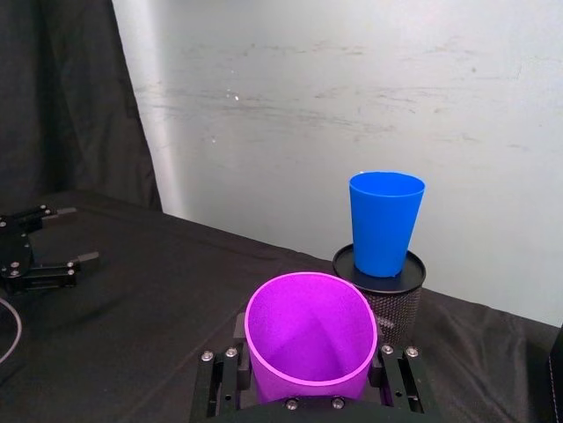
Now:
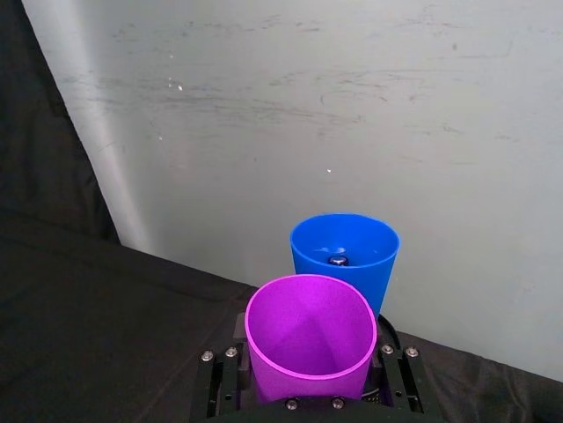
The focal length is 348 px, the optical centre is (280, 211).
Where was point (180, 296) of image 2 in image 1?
[241, 255]
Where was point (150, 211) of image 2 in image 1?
[196, 206]
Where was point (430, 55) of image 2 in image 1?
[453, 76]
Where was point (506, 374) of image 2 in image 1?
[507, 317]
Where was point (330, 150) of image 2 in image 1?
[364, 154]
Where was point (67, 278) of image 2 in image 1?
[147, 238]
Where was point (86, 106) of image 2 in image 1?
[151, 111]
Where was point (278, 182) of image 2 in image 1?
[315, 182]
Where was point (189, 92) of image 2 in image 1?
[244, 101]
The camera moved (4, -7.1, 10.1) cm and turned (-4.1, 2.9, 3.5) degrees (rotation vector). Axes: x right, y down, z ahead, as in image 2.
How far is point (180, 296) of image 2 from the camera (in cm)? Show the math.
Match in image 1: (241, 255)
Lens distortion: small
With the camera's turn undone = (241, 255) rotated by (4.1, -2.9, -3.5) degrees = (225, 233)
Disparity in y = 233 - 296 = -63 px
Pixels from centre = 233 - 211 = 22 px
Depth = (focal length · move down - pixels from centre · move ahead) / disparity = (348 · (-7.1) - 22 · 10.1) / (-63) = (-2470.8 - 222.2) / (-63) = -2693 / (-63) = 42.7 cm
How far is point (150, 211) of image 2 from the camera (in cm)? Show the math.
Match in image 1: (196, 206)
Lens distortion: small
With the camera's turn undone = (196, 206) rotated by (4.1, -2.9, -3.5) degrees = (176, 187)
Disparity in x = 176 - 150 = 26 px
Pixels from centre = 176 - 280 = -104 px
Depth = (focal length · move right - pixels from centre · move ahead) / disparity = (348 · 4 - (-104) · 10.1) / 26 = (1392 - (-1050.4)) / 26 = 2442.4 / 26 = 93.9 cm
